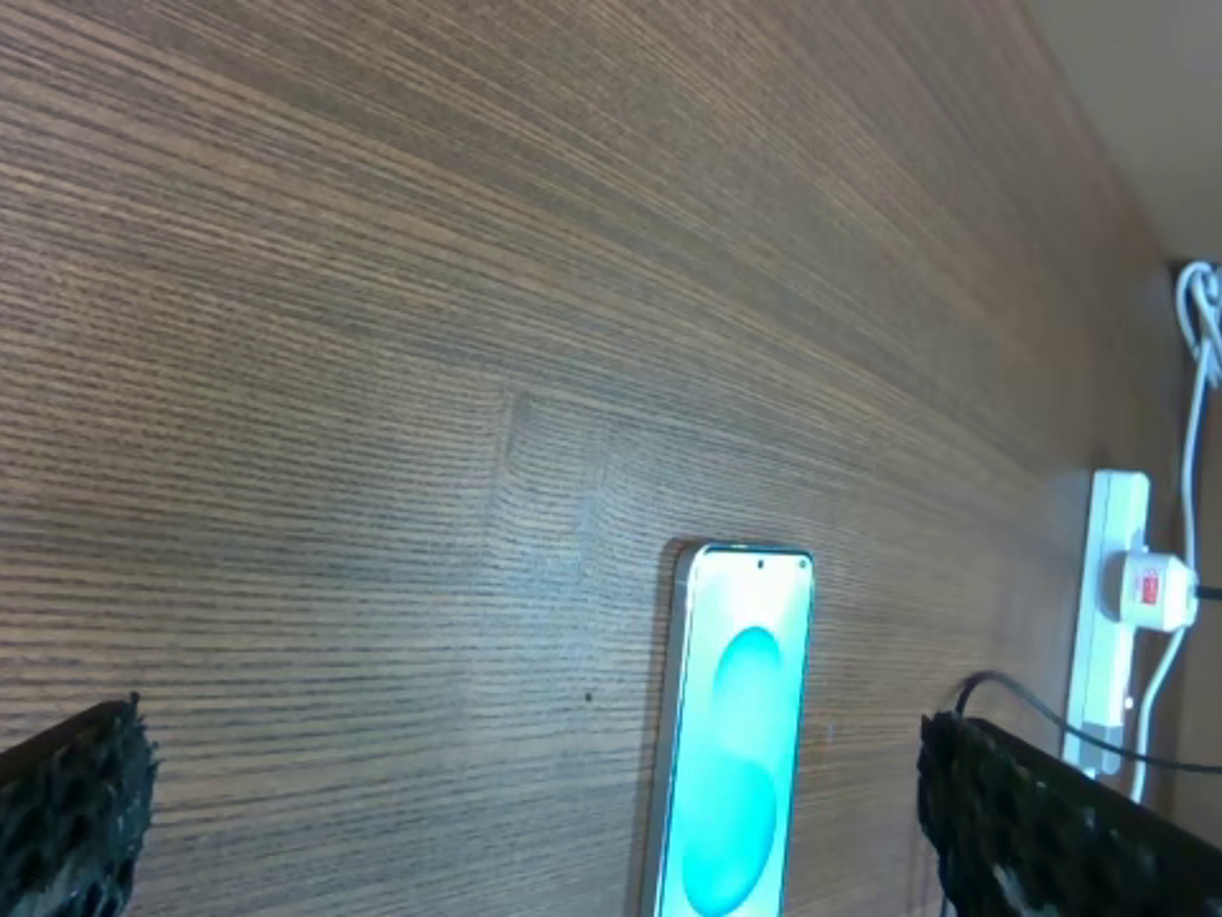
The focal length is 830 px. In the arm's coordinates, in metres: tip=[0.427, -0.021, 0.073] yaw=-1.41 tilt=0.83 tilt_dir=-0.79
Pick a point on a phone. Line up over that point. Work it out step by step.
Phone: pixel (744, 584)
Where the gripper would land: (243, 626)
Error right in the picture ≈ 0.160 m
Error up in the picture ≈ -0.007 m (as if seen from straight overhead; perspective puts the point's pixel above the landing spot)
Picture right, in the arm's axes = (cos(yaw), sin(yaw)) = (cos(-1.41), sin(-1.41)) = (0.160, -0.987)
Picture up, in the arm's axes = (-sin(yaw), cos(yaw)) = (0.987, 0.160)
Move = error right · picture right + error up · picture up = 0.160 · (0.160, -0.987) + (-0.007) · (0.987, 0.160) = (0.019, -0.159) m
Target = tip + move = (0.427, -0.021) + (0.019, -0.159) = (0.446, -0.180) m
Length of the move = √(0.019² + (-0.159)²) = 0.160 m
Lined up already (within 0.02 m)? 0.160 ≥ 0.02, so no
